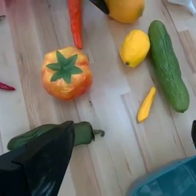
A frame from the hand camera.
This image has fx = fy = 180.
Question: What depth does the camera see the spot at (194, 14) at?
Answer: About 0.352m

Question: From where this photo was taken, how far away is the teal basket at (179, 179)?
Answer: About 0.263m

Question: I'd like the distance from the camera to the orange pepper at (66, 73).
Answer: About 0.250m

Question: Let me know the depth of the spot at (116, 49).
Answer: About 0.329m

Question: Checking: how far is the orange pepper at (66, 73) from the spot at (12, 41)?
Answer: About 0.152m

Question: Which is the more faraway one, the spot at (141, 47) or the spot at (31, 166)?
Answer: The spot at (141, 47)

Question: Find the distance between the spot at (19, 13) and the camera.
Answer: About 0.349m

